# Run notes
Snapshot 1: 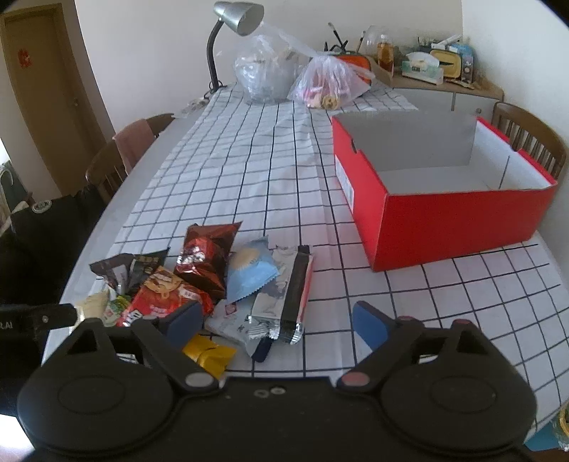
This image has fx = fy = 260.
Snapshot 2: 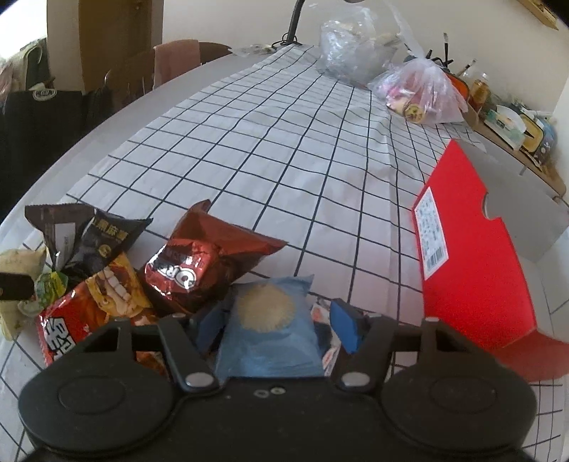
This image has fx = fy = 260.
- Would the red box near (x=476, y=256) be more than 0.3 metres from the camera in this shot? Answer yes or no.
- no
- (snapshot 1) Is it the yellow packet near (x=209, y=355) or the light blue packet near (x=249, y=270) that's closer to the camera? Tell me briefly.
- Should be the yellow packet.
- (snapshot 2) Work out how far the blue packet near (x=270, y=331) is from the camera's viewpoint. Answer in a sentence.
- It's roughly 0.142 metres from the lens.
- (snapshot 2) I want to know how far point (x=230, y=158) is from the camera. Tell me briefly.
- 0.296 metres or so.
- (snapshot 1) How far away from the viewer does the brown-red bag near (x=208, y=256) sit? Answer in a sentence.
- That's 0.277 metres.
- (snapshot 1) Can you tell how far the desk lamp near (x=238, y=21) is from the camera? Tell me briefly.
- About 0.617 metres.
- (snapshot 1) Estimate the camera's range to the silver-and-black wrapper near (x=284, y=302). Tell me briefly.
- Around 0.235 metres.
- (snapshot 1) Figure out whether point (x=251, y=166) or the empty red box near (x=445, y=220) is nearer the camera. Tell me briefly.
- the empty red box near (x=445, y=220)
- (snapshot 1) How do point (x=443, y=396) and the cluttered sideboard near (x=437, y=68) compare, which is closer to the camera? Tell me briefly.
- Point (x=443, y=396), by the look of it.
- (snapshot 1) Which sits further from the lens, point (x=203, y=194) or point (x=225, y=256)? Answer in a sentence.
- That would be point (x=203, y=194).
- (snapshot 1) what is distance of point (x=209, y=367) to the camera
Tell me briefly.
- About 0.208 metres.
